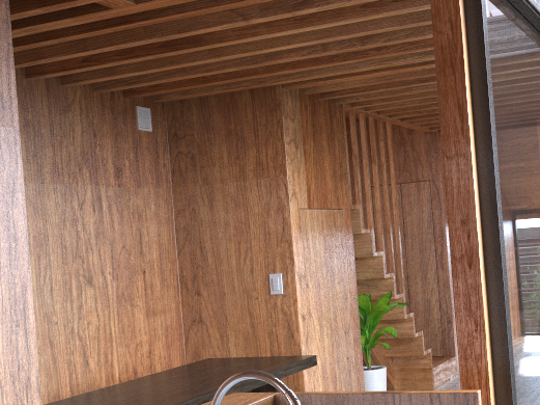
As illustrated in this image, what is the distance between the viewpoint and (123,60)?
458cm

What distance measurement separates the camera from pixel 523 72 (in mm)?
3989

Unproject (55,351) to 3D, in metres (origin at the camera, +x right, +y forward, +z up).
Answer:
(-1.11, 4.84, -0.78)

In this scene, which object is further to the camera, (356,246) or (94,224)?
(356,246)

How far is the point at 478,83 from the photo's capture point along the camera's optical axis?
3.04 metres

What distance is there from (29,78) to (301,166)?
1749 millimetres

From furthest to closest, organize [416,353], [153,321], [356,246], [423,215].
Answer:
[423,215], [416,353], [356,246], [153,321]

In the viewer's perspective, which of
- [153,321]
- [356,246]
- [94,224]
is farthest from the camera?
[356,246]

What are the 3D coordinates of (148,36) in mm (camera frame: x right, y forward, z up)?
(-535, 4180, 732)

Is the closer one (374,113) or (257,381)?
(257,381)

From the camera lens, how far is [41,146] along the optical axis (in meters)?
4.91

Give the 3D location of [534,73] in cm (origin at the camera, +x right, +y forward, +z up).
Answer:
(122, 422, 60)

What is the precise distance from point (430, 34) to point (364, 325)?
9.47ft

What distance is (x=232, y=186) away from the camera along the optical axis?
5.77 meters

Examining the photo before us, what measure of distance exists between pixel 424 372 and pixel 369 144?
2.33 metres

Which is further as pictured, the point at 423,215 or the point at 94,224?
the point at 423,215

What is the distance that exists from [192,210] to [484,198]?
10.2 feet

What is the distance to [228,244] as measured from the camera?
5781 millimetres

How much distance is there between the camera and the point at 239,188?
18.9 ft

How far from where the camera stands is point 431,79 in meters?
5.81

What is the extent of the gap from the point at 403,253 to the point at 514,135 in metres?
5.12

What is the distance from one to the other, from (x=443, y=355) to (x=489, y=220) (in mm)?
5787

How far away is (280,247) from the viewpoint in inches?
221
